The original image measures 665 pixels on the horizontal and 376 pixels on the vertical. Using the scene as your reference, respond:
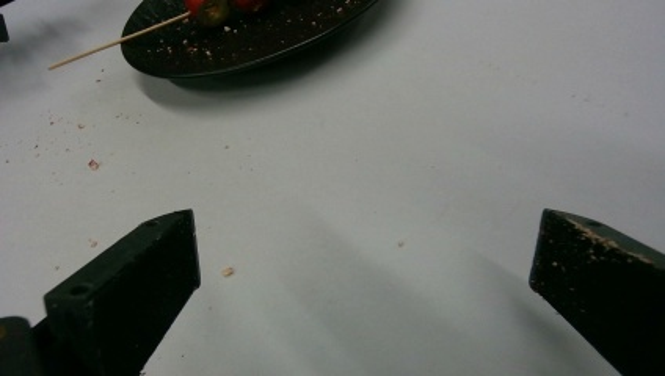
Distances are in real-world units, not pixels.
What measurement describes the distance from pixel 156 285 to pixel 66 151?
20.1cm

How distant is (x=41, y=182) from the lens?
201mm

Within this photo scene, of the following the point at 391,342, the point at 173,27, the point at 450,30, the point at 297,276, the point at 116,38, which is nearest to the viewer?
the point at 391,342

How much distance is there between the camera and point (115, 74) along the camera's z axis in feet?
0.858

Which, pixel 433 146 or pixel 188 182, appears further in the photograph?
pixel 188 182

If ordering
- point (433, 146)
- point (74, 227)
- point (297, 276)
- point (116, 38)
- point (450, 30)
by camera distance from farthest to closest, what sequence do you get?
point (116, 38)
point (450, 30)
point (74, 227)
point (433, 146)
point (297, 276)

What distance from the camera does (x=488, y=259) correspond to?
0.380ft

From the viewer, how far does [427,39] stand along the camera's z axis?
197 mm

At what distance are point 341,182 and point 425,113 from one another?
54 millimetres

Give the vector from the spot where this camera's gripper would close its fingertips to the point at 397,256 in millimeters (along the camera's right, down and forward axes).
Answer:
(15, 18, 12)

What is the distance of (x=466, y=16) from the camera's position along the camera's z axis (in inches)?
7.93

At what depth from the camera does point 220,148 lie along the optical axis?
0.183 metres

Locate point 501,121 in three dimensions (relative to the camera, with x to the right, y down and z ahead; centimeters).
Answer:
(7.4, -2.9, 14.9)

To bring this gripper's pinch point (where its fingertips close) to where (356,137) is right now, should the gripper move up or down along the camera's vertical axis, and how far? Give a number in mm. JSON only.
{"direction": "up", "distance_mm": 31}

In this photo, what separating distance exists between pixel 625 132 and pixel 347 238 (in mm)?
116

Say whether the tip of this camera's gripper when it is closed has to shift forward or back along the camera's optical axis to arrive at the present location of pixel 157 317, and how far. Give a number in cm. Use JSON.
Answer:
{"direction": "back", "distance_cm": 4.2}

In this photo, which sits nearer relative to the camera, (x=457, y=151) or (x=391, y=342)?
(x=391, y=342)

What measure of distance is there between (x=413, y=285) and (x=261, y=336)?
2.18 inches

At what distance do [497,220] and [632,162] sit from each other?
0.054m

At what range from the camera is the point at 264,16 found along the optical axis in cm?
23.9

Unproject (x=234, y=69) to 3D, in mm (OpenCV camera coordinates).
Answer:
(-52, -63, 183)

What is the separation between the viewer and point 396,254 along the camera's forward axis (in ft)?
0.409

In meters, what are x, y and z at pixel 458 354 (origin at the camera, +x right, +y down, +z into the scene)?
(0.038, 0.050, 0.101)

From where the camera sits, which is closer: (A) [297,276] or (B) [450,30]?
(A) [297,276]

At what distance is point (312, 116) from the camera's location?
180 millimetres

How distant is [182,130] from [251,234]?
9.3 centimetres

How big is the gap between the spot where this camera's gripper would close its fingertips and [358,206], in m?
0.029
